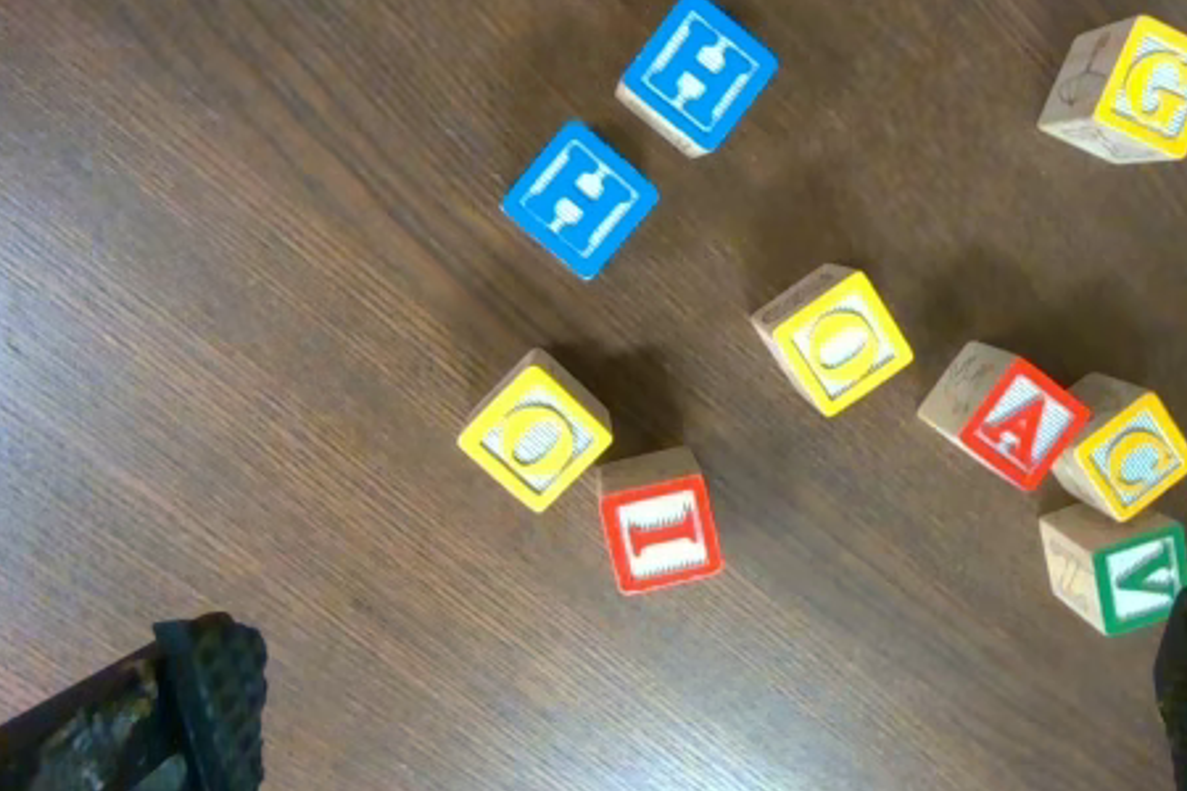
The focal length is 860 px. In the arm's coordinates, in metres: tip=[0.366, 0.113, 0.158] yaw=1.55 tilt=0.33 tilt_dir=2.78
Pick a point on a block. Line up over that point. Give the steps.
Block: at (539, 431)
Where the gripper would land: (617, 388)
Gap right in the image ≈ -0.022 m
Gap up in the image ≈ -0.005 m
Image right, in the arm's axes = (cos(yaw), sin(yaw)) = (cos(1.55), sin(1.55)) = (0.021, 1.000)
Image up, in the arm's axes = (-sin(yaw), cos(yaw)) = (-1.000, 0.021)
Move = gap right × image right + gap up × image up = -0.022 × (0.021, 1.000) + (-0.005) × (-1.000, 0.021) = (0.005, -0.022) m
New position = tip + move = (0.366, 0.113) + (0.005, -0.022) = (0.371, 0.091) m
Distance to move = √(0.005² + (-0.022)²) = 0.023 m
Lined up already (within 0.02 m)? 0.023 ≥ 0.02, so no
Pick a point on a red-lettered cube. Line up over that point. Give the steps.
Red-lettered cube: at (658, 507)
Where the gripper would land: (617, 388)
Gap right in the image ≈ 0.010 m
Gap up in the image ≈ -0.028 m
Image right, in the arm's axes = (cos(yaw), sin(yaw)) = (cos(1.55), sin(1.55)) = (0.021, 1.000)
Image up, in the arm's axes = (-sin(yaw), cos(yaw)) = (-1.000, 0.021)
Move = gap right × image right + gap up × image up = 0.010 × (0.021, 1.000) + (-0.028) × (-1.000, 0.021) = (0.028, 0.009) m
New position = tip + move = (0.366, 0.113) + (0.028, 0.009) = (0.394, 0.122) m
Distance to move = √(0.028² + 0.009²) = 0.029 m
Lined up already (within 0.02 m)? 0.029 ≥ 0.02, so no
